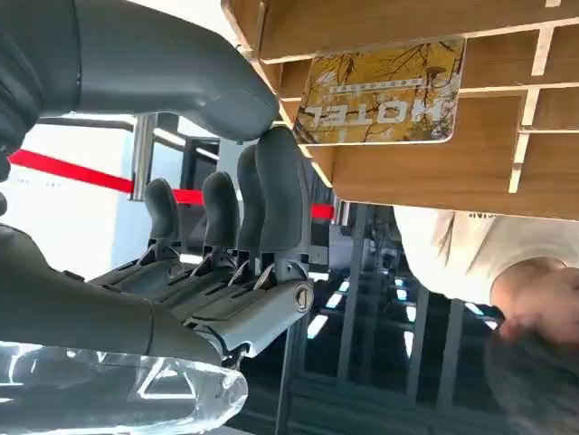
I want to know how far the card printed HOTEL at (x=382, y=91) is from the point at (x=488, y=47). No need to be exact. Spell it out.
four centimetres
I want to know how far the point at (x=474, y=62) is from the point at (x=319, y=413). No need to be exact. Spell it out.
three hundred seventy-two centimetres
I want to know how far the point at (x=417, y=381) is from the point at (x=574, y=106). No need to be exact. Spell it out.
three hundred fifty-seven centimetres
